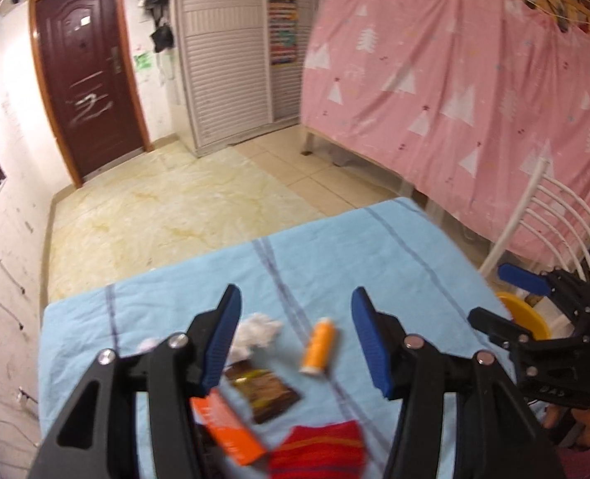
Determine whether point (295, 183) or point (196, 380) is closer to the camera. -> point (196, 380)
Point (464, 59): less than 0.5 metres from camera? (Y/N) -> N
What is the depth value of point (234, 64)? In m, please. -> 1.64 metres
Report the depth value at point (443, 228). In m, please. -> 1.31 metres
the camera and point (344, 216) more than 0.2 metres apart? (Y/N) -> Y
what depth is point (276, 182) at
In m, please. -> 1.70 metres
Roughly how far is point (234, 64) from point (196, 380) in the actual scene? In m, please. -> 2.17 metres
